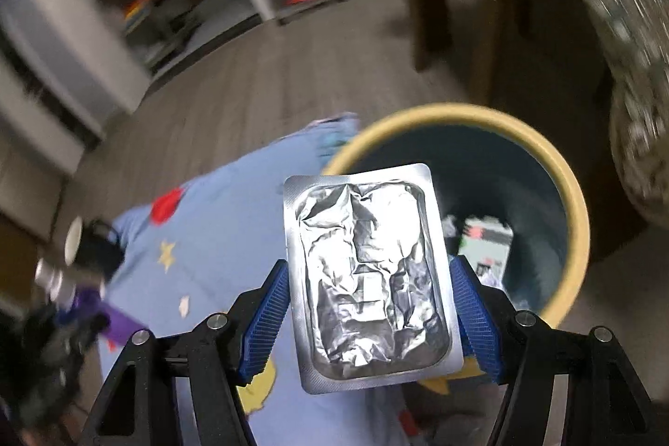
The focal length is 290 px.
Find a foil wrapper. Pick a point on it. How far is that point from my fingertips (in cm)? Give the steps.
Where the fingertips would meet: pixel (376, 270), depth ≈ 12.9 cm
Foil wrapper: pixel (373, 309), depth ≈ 10.1 cm
Forward = object depth - fingertip depth = 10.1 - 12.9 = -2.8 cm
Right of the fingertips ≈ -0.1 cm
Down from the fingertips ≈ 0.8 cm
Distance = √(forward² + right² + down²) = √((-2.8)² + (-0.1)² + 0.8²) = 2.9 cm
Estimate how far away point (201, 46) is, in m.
1.432
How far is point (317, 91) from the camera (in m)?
0.792
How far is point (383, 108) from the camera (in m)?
0.686
